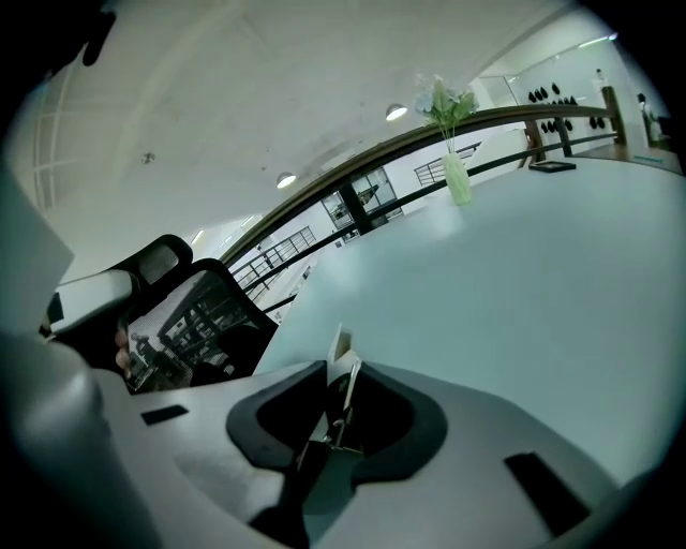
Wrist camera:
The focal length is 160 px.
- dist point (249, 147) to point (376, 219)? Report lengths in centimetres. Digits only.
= 362.4
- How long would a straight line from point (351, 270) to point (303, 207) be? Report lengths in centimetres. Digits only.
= 43.0
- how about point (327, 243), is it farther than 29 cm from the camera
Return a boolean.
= True
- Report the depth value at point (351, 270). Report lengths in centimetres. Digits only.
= 33.0
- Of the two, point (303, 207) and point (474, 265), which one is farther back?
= point (303, 207)
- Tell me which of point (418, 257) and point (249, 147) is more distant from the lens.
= point (249, 147)
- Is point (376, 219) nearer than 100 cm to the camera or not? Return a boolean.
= True
